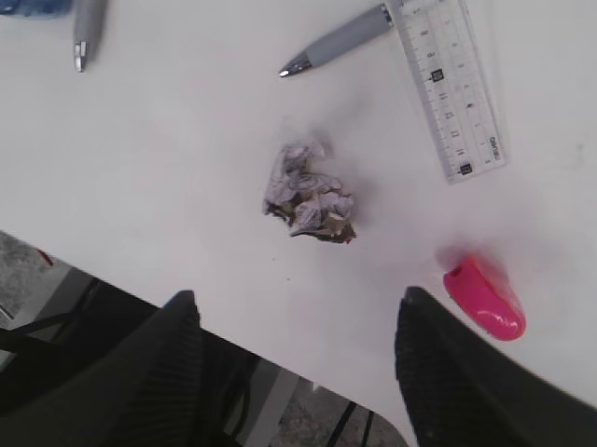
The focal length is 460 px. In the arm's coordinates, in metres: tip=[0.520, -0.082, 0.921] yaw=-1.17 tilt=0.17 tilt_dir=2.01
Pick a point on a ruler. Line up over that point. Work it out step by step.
Ruler: at (434, 27)
Spot straight below the gripper: (333, 152)
Gap right in the picture ≈ 0.042 m
Gap up in the picture ≈ 0.060 m
Picture right, in the arm's axes = (cos(yaw), sin(yaw)) = (cos(-1.17), sin(-1.17)) = (0.390, -0.921)
Picture up, in the arm's axes = (-sin(yaw), cos(yaw)) = (0.921, 0.390)
Move = gap right × picture right + gap up × picture up = 0.042 × (0.390, -0.921) + 0.060 × (0.921, 0.390) = (0.072, -0.015) m
Target = tip + move = (0.520, -0.082) + (0.072, -0.015) = (0.592, -0.097) m
Distance to move = √(0.072² + (-0.015)²) = 0.074 m
Lined up already (within 0.02 m)? 0.074 ≥ 0.02, so no
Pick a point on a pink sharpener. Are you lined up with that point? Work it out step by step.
Pink sharpener: at (479, 289)
Spot straight below the gripper: (333, 152)
Gap right in the picture ≈ 0.074 m
Gap up in the picture ≈ -0.052 m
Picture right, in the arm's axes = (cos(yaw), sin(yaw)) = (cos(-1.17), sin(-1.17)) = (0.390, -0.921)
Picture up, in the arm's axes = (-sin(yaw), cos(yaw)) = (0.921, 0.390)
Move = gap right × picture right + gap up × picture up = 0.074 × (0.390, -0.921) + (-0.052) × (0.921, 0.390) = (-0.019, -0.088) m
Target = tip + move = (0.520, -0.082) + (-0.019, -0.088) = (0.501, -0.170) m
Distance to move = √((-0.019)² + (-0.088)²) = 0.090 m
Lined up (within 0.02 m)? 0.090 ≥ 0.02, so no
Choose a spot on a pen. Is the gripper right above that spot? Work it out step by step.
Pen: at (374, 22)
Spot straight below the gripper: (333, 152)
Gap right in the picture ≈ 0.015 m
Gap up in the picture ≈ 0.062 m
Picture right, in the arm's axes = (cos(yaw), sin(yaw)) = (cos(-1.17), sin(-1.17)) = (0.390, -0.921)
Picture up, in the arm's axes = (-sin(yaw), cos(yaw)) = (0.921, 0.390)
Move = gap right × picture right + gap up × picture up = 0.015 × (0.390, -0.921) + 0.062 × (0.921, 0.390) = (0.063, 0.010) m
Target = tip + move = (0.520, -0.082) + (0.063, 0.010) = (0.583, -0.072) m
Distance to move = √(0.063² + 0.010²) = 0.064 m
Lined up (within 0.02 m)? 0.064 ≥ 0.02, so no
